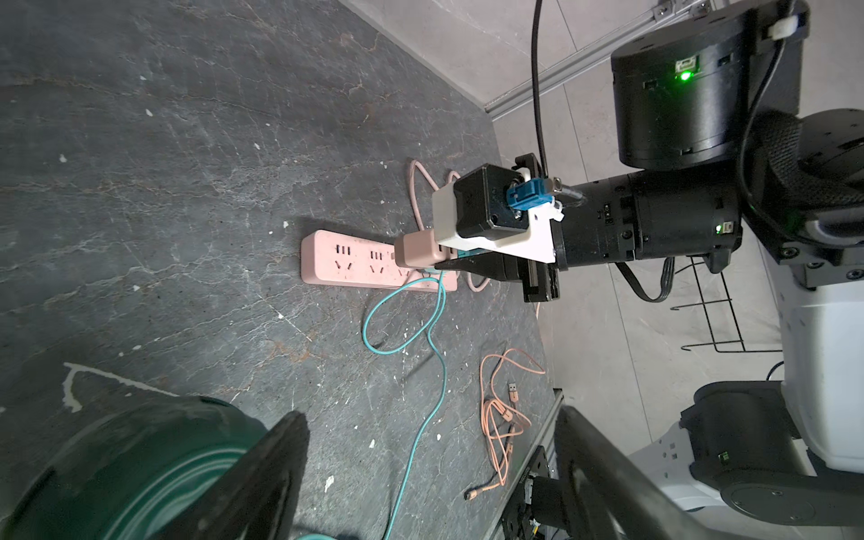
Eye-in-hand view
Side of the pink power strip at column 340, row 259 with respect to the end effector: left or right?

Left

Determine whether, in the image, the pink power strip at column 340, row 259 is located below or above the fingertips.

Above

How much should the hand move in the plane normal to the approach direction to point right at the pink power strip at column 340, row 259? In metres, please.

Left by 0.085 meters, then down by 0.041 meters

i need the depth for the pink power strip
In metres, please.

0.284 meters

